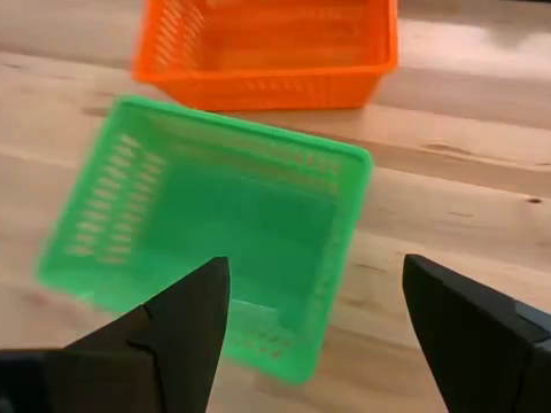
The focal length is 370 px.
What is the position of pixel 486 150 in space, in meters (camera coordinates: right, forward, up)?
(0.134, 0.232, 0.035)

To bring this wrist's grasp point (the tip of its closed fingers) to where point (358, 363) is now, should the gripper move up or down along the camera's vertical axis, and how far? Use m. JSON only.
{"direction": "down", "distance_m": 0.070}

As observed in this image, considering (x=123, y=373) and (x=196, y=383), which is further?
(x=196, y=383)

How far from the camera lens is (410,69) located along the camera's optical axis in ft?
0.845

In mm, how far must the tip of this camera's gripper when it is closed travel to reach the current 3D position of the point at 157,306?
52

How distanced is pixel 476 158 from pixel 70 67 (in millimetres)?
320

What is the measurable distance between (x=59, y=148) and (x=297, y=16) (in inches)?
8.28

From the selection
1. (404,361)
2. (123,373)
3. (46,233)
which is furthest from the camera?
(46,233)

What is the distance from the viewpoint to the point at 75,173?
0.918 feet

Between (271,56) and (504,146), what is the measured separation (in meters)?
0.173

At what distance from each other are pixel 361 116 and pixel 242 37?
0.115 metres

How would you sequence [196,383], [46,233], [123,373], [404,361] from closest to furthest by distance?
1. [123,373]
2. [196,383]
3. [404,361]
4. [46,233]

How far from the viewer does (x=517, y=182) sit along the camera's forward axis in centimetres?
22.3

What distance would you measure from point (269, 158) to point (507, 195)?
147mm

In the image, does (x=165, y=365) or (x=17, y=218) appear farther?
(x=17, y=218)

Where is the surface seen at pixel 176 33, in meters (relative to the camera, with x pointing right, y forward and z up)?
(-0.070, 0.265, 0.123)

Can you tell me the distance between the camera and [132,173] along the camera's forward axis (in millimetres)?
247

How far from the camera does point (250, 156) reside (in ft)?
0.776

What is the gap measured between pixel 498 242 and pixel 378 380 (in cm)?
10.7

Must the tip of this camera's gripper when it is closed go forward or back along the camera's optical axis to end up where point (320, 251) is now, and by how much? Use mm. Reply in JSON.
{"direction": "forward", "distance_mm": 123}

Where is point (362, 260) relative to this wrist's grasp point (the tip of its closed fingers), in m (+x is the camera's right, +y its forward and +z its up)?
(0.040, 0.117, -0.014)

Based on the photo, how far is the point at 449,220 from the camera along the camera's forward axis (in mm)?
224

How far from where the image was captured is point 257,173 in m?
0.253

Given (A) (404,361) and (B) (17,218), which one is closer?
(A) (404,361)

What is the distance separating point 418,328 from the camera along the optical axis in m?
0.094

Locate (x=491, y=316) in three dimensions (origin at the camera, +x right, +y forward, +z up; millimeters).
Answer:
(40, 67, -20)

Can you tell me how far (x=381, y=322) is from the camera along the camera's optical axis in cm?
21.4
